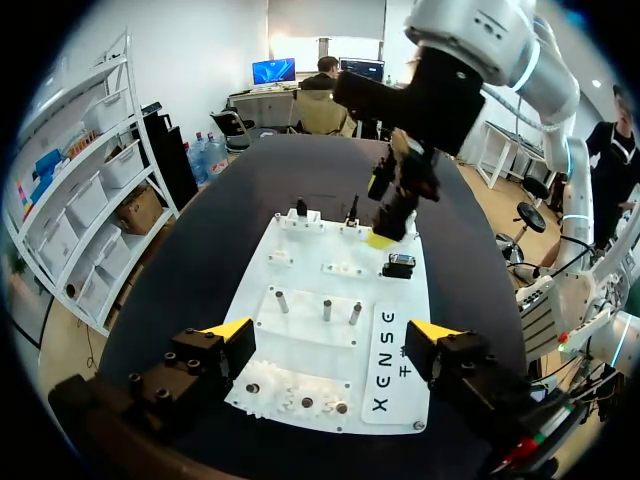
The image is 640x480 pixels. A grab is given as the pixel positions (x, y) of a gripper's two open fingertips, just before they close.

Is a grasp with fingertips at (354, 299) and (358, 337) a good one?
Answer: Yes

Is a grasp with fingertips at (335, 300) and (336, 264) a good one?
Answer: No

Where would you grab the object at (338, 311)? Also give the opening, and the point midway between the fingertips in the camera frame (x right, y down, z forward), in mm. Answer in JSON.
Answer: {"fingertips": [[313, 311], [368, 314]], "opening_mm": 62, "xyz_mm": [13, 77, 229]}

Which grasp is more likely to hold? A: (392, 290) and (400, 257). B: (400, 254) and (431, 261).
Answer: A

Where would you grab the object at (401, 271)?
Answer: [[379, 269], [414, 277]]

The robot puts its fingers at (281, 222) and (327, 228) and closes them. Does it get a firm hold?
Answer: No

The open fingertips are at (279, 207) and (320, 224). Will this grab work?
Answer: Yes

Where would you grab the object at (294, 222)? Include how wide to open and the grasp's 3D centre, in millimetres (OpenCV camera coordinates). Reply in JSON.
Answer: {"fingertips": [[277, 214], [326, 219]], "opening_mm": 80, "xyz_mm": [-45, -44, 332]}

